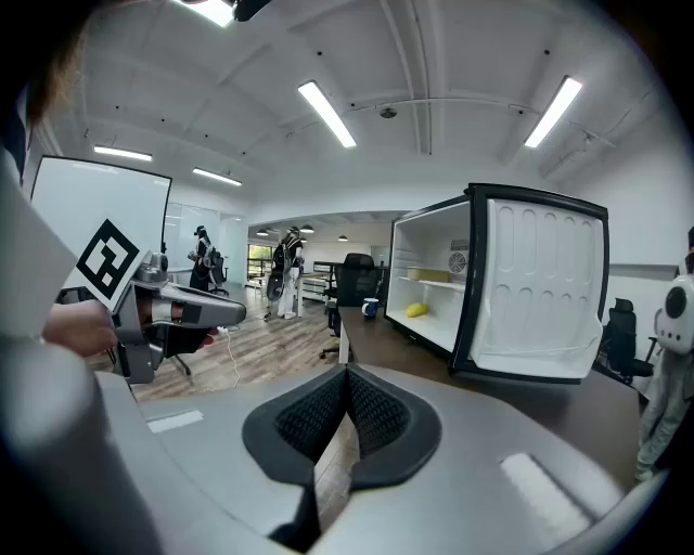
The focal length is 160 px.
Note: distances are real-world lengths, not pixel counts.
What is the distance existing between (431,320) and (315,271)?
3.105 m

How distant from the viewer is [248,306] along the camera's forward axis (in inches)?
130.61

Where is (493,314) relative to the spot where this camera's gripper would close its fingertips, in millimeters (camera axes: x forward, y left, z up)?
(192, -345, -28)

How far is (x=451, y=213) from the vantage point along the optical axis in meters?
0.450

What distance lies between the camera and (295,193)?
3.890 metres

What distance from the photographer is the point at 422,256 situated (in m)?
0.761

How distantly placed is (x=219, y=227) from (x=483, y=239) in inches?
241.88

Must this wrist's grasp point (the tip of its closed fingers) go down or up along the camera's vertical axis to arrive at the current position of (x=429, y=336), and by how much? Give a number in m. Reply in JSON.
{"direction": "down", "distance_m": 0.135}

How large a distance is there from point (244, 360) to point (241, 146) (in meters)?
4.245

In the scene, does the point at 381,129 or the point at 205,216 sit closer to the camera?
the point at 381,129

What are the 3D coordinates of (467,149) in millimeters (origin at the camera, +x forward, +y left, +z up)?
(2211, -2318, 2502)

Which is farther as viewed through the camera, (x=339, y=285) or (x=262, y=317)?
(x=262, y=317)

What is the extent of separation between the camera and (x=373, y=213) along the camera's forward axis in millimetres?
3337

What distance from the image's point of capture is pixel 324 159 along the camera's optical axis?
135.09 inches

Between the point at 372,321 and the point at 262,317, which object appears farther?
the point at 262,317

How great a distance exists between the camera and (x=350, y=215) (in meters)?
3.577

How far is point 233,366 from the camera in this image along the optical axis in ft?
4.263

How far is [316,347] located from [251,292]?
3821 mm

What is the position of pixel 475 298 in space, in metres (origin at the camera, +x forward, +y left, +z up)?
(0.323, -0.299, -0.044)

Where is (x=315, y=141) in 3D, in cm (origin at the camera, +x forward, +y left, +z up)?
(280.7, 66.0, 289.3)

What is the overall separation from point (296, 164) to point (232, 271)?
3.944 m

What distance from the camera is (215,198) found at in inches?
148.81

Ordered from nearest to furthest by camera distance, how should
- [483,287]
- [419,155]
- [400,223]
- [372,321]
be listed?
[483,287], [400,223], [372,321], [419,155]

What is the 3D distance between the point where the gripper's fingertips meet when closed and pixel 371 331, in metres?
0.586

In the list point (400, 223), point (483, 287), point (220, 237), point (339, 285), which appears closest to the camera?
point (483, 287)

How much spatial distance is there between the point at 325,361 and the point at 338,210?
3.056 meters

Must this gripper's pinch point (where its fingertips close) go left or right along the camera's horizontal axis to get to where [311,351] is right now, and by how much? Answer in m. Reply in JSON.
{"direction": "left", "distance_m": 0.403}
